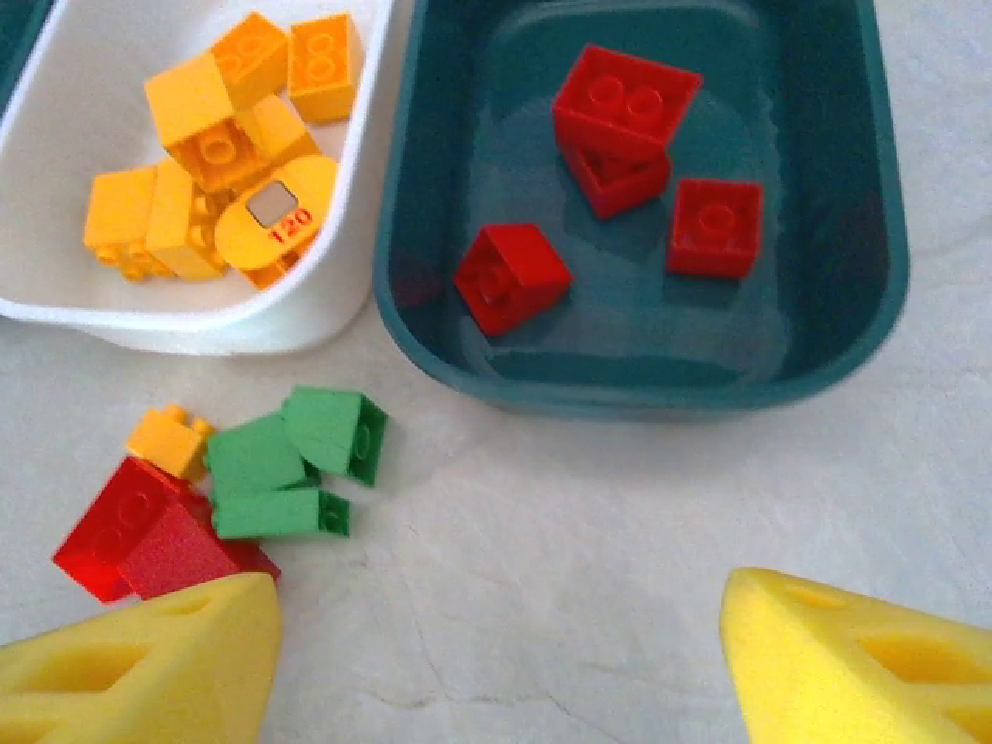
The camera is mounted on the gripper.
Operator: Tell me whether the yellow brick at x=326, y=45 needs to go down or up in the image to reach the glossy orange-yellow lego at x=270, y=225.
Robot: down
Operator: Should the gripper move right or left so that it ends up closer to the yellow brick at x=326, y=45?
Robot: left
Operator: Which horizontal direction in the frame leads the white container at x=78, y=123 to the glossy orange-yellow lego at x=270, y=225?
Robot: right
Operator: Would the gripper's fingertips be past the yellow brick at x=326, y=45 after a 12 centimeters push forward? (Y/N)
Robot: N
